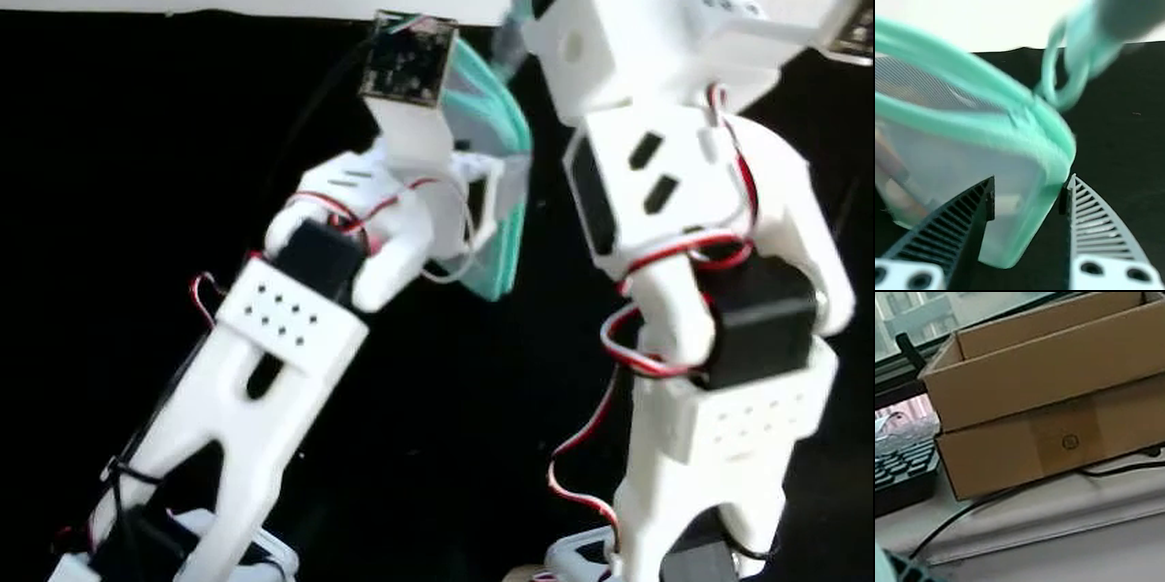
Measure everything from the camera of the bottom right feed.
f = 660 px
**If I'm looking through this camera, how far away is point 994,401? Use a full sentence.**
Seen from the camera, point 994,401 lies at a depth of 39 centimetres.

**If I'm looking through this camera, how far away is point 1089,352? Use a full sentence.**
Seen from the camera, point 1089,352 lies at a depth of 38 centimetres.

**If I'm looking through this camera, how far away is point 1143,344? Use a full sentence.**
Seen from the camera, point 1143,344 lies at a depth of 38 centimetres.

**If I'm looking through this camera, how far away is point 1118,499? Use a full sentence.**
Seen from the camera, point 1118,499 lies at a depth of 41 centimetres.

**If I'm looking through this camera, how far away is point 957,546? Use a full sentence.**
Seen from the camera, point 957,546 lies at a depth of 43 centimetres.

